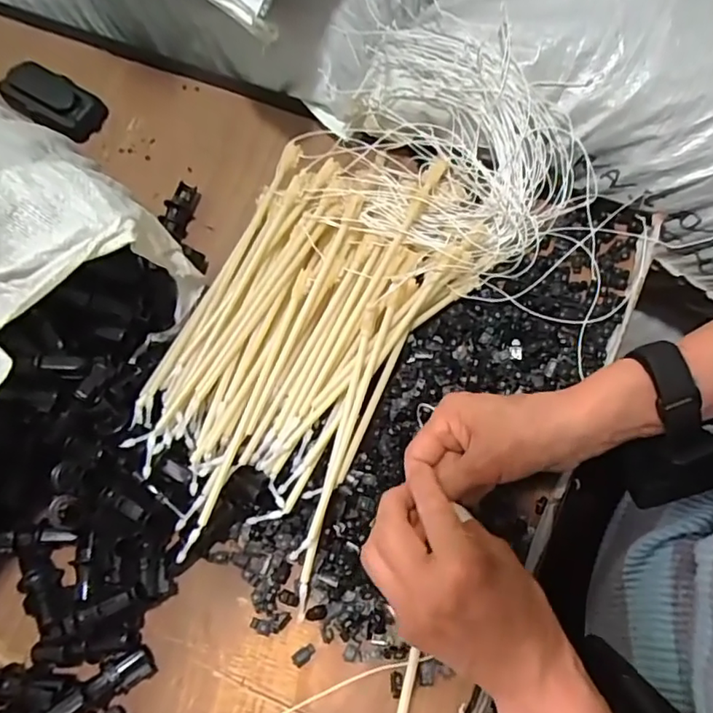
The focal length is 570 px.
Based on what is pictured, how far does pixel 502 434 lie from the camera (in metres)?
0.315

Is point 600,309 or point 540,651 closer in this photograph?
point 540,651

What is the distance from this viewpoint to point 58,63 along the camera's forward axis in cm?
61.0

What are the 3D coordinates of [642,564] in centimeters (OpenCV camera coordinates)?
(19.3, 13.9, 36.0)

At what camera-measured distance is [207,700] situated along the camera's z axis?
1.271 ft

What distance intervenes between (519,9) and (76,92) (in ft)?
1.386

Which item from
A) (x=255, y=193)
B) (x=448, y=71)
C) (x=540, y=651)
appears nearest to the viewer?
(x=540, y=651)

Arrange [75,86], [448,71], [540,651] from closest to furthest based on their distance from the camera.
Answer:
[540,651] < [448,71] < [75,86]

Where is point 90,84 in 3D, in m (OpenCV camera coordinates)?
(-0.258, -0.268, 0.597)

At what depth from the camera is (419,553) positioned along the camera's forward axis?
11.58 inches

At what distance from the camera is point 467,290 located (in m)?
0.451

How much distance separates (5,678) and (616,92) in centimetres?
62.4

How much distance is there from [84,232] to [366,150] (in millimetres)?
223

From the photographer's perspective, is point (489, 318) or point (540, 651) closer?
point (540, 651)

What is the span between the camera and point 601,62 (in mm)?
449

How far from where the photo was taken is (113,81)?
0.598m

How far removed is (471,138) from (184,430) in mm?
337

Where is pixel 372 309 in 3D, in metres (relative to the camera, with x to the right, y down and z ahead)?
(0.014, -0.035, 0.425)

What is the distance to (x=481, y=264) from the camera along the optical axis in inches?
17.99

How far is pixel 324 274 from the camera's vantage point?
447 mm

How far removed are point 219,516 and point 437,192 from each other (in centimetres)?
30.9

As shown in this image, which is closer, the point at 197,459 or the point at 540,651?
the point at 540,651

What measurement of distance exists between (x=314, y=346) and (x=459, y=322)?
0.115 m
